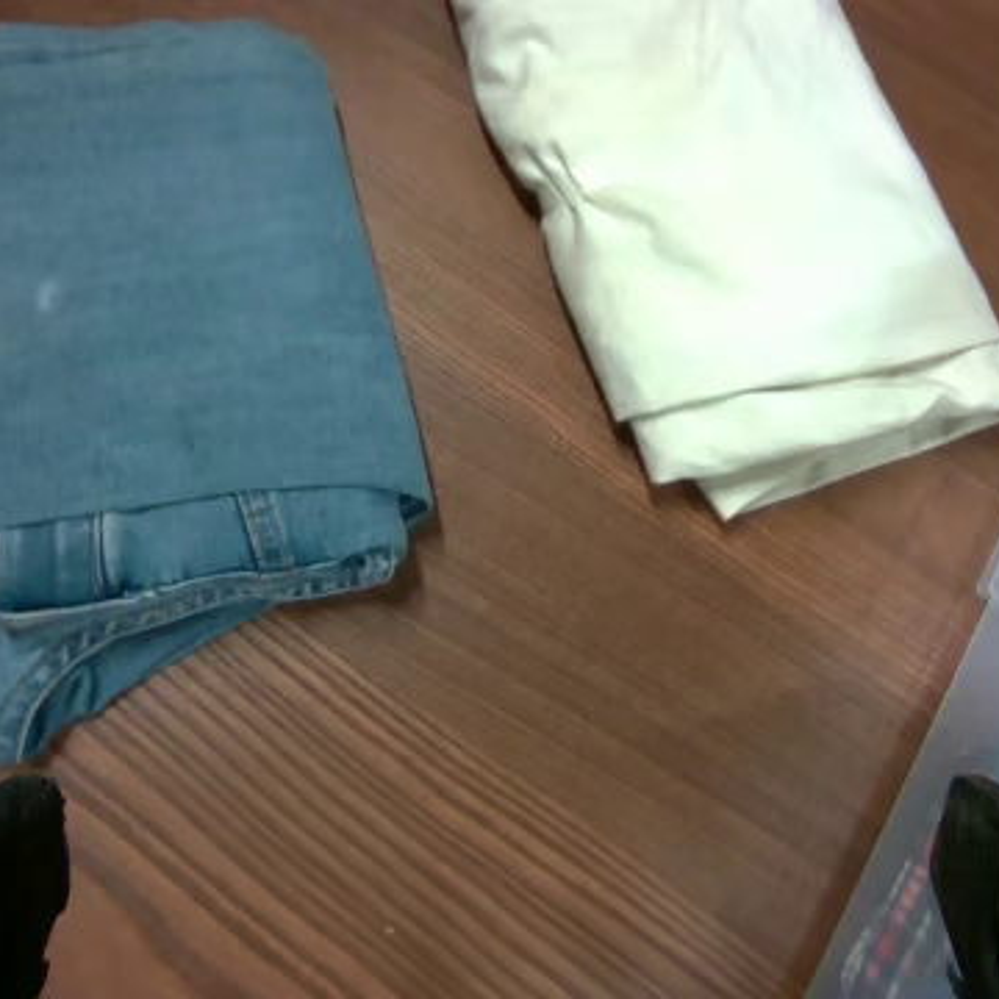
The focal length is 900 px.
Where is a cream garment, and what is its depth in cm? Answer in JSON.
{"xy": [772, 292], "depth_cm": 36.1}
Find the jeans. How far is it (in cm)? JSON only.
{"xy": [156, 425], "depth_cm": 30.9}
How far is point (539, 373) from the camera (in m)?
0.386
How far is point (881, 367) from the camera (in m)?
0.366
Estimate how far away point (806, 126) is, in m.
0.380
